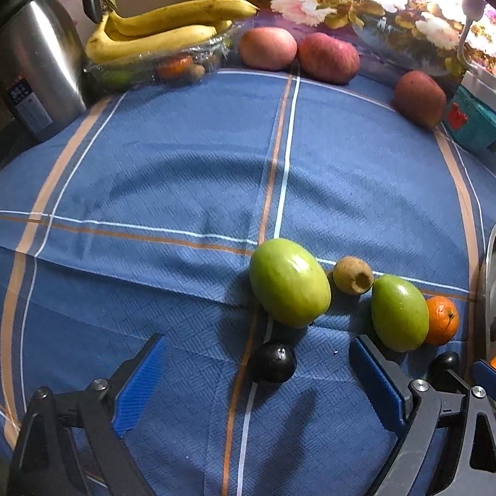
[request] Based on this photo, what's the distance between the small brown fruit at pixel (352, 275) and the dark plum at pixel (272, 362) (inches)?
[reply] Approximately 2.6 inches.
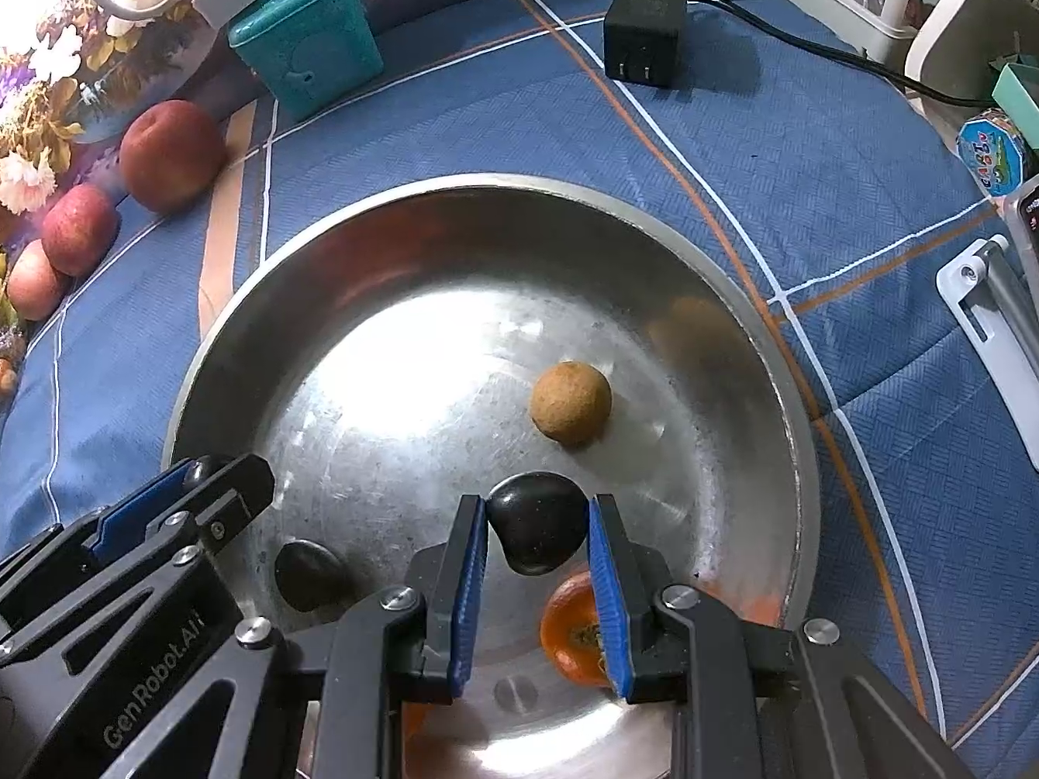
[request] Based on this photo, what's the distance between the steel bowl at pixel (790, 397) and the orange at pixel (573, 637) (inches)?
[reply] Approximately 3.5 inches.
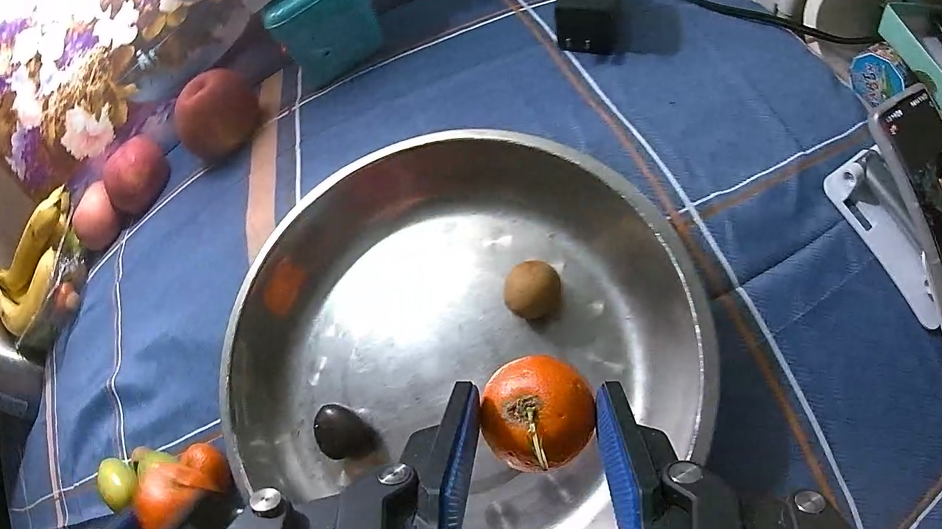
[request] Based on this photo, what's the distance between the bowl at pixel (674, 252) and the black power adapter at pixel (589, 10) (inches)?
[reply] Approximately 6.7 inches.
